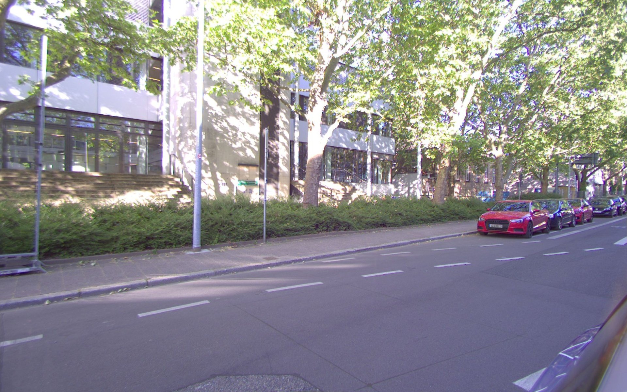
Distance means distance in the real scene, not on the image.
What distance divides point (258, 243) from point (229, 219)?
1079 mm

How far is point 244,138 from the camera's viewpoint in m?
17.9

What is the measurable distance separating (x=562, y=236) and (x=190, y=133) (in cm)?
1672

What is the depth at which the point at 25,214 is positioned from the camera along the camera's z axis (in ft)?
22.6

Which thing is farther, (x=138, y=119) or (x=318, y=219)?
(x=138, y=119)

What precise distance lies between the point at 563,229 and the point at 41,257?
61.7 ft

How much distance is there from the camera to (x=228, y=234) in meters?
8.97

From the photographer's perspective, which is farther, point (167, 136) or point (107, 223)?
point (167, 136)

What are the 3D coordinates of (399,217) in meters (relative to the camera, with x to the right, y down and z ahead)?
(3.90, 1.05, 13.97)

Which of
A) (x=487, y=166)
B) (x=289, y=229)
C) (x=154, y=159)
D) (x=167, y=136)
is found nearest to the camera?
(x=289, y=229)

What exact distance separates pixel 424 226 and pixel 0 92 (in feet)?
67.2

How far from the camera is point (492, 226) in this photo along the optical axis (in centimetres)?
1253

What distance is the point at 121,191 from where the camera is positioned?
43.9 feet

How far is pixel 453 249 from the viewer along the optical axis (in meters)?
9.24

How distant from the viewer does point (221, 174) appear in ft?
56.2

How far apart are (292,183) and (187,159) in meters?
7.02

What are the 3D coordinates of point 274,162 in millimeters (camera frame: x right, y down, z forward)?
(-2089, -1698, 19222)

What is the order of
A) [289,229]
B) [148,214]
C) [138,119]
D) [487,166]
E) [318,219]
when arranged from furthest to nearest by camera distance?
[487,166] > [138,119] > [318,219] > [289,229] > [148,214]

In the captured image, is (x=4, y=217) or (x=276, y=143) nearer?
(x=4, y=217)

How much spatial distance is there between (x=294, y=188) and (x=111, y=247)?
14.4 metres

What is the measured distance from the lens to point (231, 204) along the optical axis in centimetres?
1012

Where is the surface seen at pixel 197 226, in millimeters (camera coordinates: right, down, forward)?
(-2736, 799, 7938)

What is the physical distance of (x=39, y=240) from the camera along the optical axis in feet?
19.3
